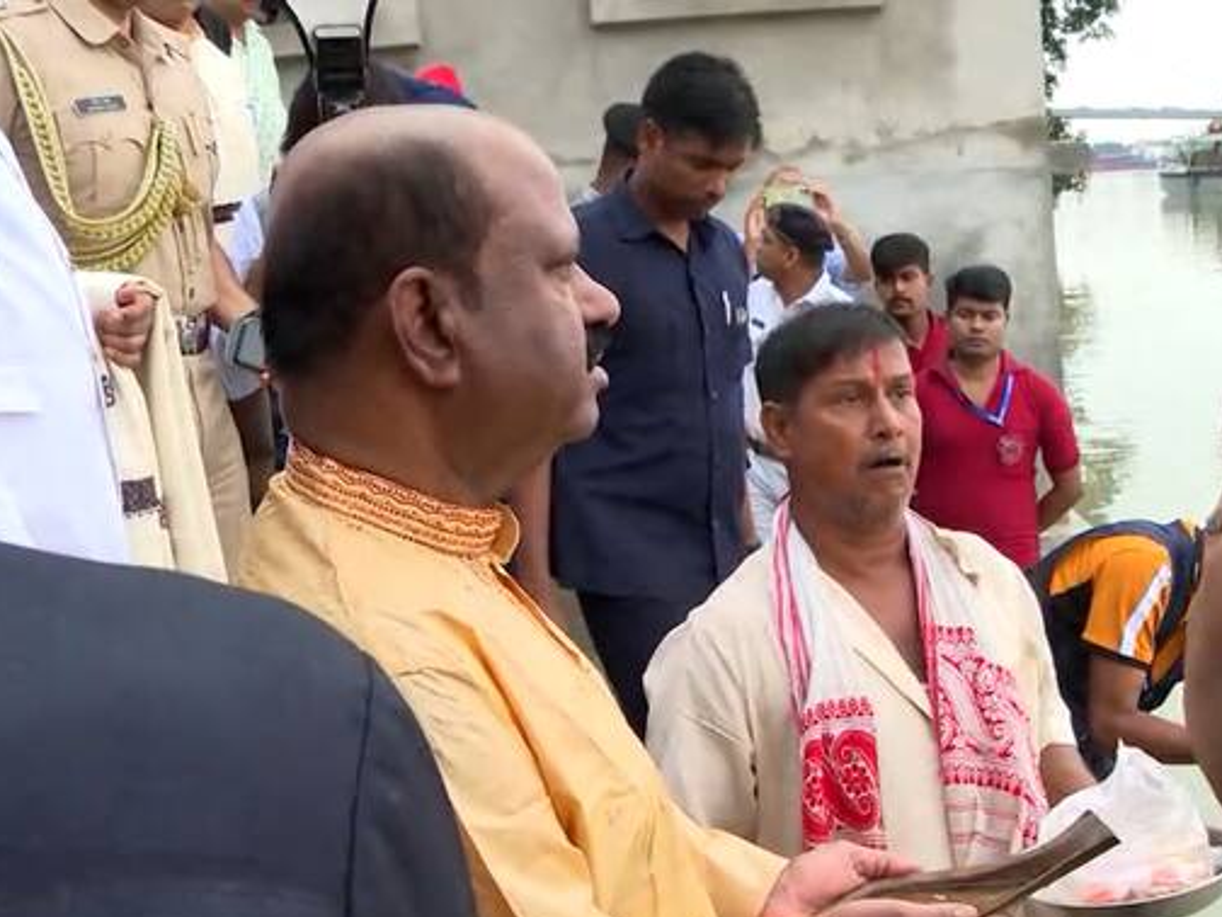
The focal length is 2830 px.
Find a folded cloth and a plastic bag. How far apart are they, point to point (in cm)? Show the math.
Folded cloth: pixel (158, 445), depth ≈ 303.6 cm
Plastic bag: pixel (1140, 835), depth ≈ 311.9 cm
Difference in the image plane ≈ 114.6 cm
Depth difference = 311.9 − 303.6 = 8.3 cm
Distance = √(difference in the image plane² + depth difference²) = √(114.6² + 8.3²) = 114.9 cm
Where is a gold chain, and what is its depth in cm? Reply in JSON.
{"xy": [122, 224], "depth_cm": 350.9}
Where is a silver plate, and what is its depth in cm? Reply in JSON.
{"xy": [1152, 903], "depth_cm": 301.0}
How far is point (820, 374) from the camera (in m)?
3.400
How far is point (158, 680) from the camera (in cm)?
171.6
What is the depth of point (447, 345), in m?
2.468
